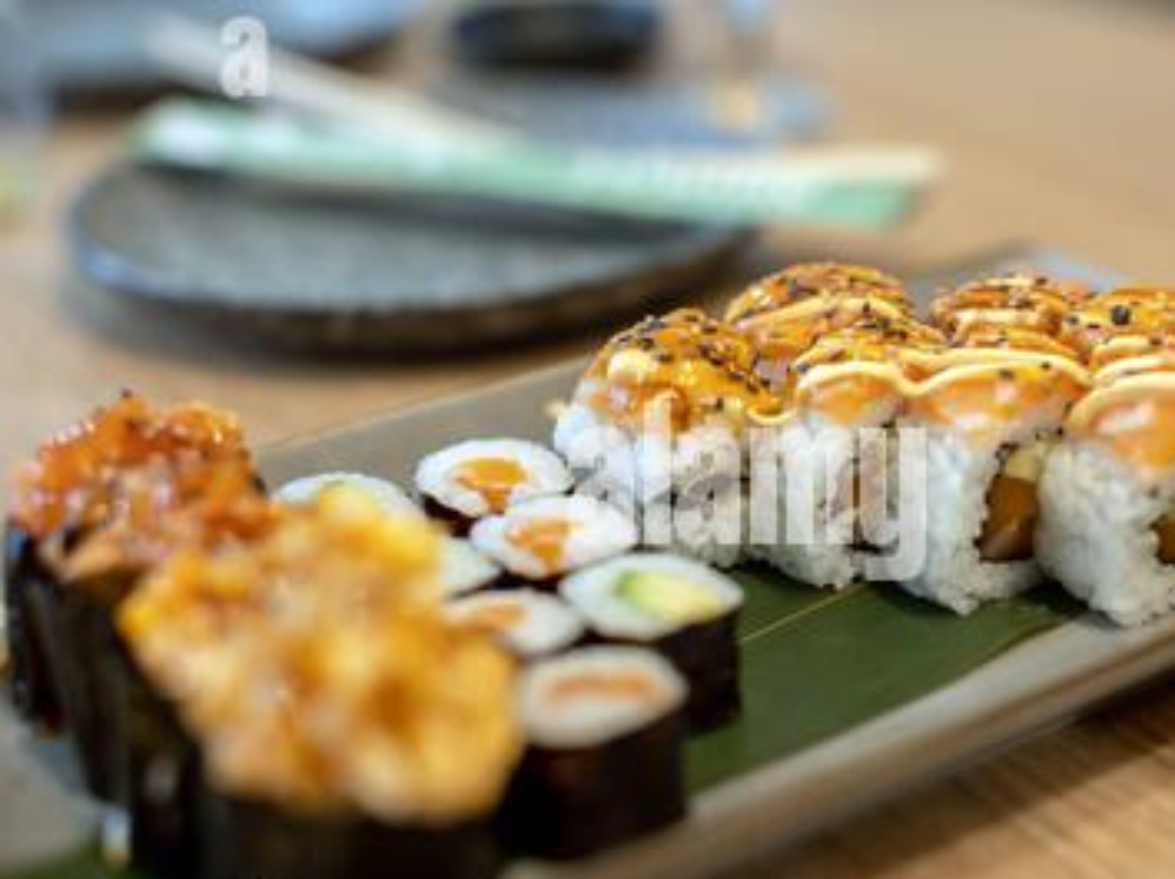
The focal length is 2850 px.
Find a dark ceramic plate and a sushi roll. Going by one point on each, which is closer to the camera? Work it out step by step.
Dark ceramic plate: pixel (376, 260), depth ≈ 60.0 cm
Sushi roll: pixel (330, 724), depth ≈ 36.1 cm
Comparison: 36.1 < 60.0
Closer to the camera: sushi roll
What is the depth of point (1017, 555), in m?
0.450
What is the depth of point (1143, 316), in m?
0.469
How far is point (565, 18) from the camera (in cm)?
76.0
